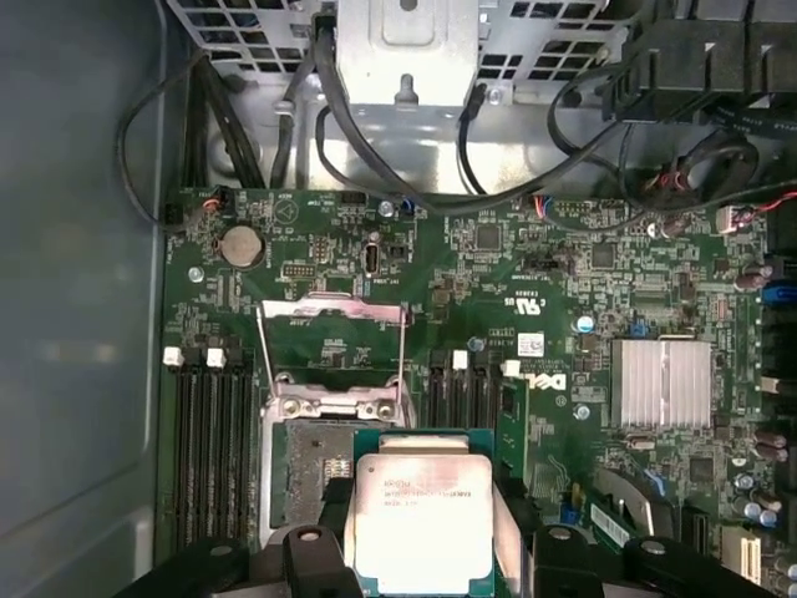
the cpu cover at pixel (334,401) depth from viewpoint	23.7 cm
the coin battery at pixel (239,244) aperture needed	2.1 cm
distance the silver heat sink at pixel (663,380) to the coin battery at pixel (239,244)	21.5 cm
